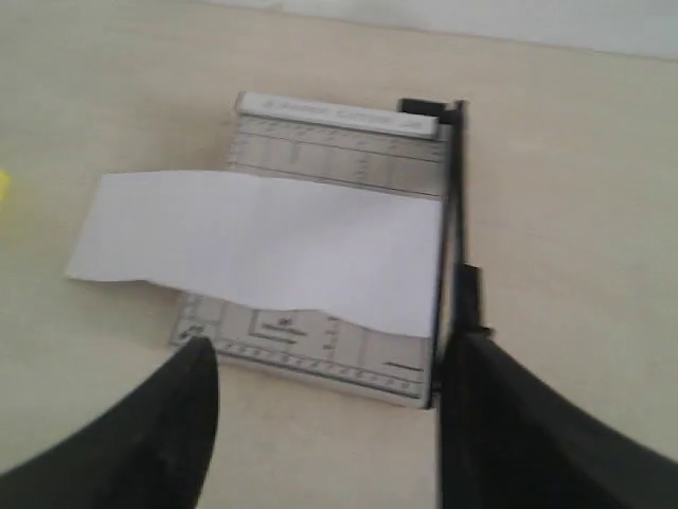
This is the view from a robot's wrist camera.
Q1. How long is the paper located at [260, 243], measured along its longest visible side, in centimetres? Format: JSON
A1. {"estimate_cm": 29.1}

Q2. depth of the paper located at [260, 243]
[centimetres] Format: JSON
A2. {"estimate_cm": 39.4}

